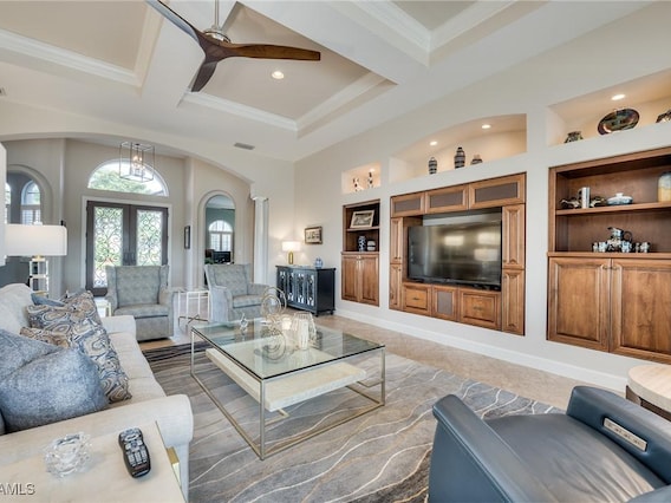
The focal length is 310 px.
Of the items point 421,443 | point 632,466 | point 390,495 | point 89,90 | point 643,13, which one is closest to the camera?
point 632,466

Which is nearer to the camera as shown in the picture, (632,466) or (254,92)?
(632,466)

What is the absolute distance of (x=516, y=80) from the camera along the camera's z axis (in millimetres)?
3398

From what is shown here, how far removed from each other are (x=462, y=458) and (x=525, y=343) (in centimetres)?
282

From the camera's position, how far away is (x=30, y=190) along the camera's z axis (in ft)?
20.5

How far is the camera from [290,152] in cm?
635

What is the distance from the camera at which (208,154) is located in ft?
18.9

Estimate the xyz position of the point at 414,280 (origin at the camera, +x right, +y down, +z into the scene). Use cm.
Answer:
(116, 43, 469)

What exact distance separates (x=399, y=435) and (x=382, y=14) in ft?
11.5

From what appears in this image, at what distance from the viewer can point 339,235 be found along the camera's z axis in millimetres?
5799

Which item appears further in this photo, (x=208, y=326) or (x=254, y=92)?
(x=254, y=92)

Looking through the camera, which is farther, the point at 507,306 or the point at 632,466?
the point at 507,306

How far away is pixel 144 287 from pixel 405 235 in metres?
3.68

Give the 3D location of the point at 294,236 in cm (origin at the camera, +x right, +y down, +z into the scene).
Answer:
(-90, -32, 691)

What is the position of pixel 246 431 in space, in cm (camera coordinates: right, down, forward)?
(-58, 117, 203)

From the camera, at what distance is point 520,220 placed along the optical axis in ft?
11.2

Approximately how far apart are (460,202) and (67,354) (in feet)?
12.9

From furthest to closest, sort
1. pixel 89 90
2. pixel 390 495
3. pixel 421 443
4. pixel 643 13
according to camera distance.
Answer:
pixel 89 90, pixel 643 13, pixel 421 443, pixel 390 495

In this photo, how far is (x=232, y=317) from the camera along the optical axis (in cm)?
436

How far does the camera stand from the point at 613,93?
292 centimetres

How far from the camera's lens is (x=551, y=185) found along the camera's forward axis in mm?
3198

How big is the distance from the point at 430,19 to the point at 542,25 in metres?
0.99

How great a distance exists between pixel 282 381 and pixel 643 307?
9.88 ft
